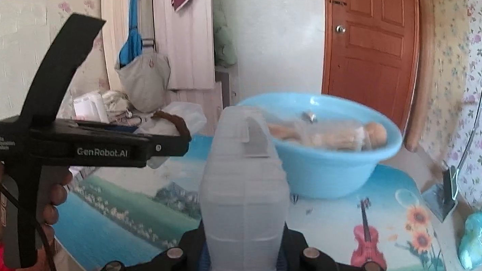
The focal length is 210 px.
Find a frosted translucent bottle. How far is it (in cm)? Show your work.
Position in the image: (244, 198)
Opposite edges: (199, 203), (288, 188)
Span in the image = √((288 - 199)² + (203 - 188)²) = 90 px
True span ≈ 3.2 cm
Depth = focal length × true span / span in the image = 210 × 3.2 / 90 = 7.5 cm
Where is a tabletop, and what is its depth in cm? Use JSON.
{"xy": [398, 235], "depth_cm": 19.1}
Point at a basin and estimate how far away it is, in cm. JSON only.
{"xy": [330, 168], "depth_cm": 20.2}
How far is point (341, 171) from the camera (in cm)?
20.7
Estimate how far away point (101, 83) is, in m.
0.98
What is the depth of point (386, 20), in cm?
105.4
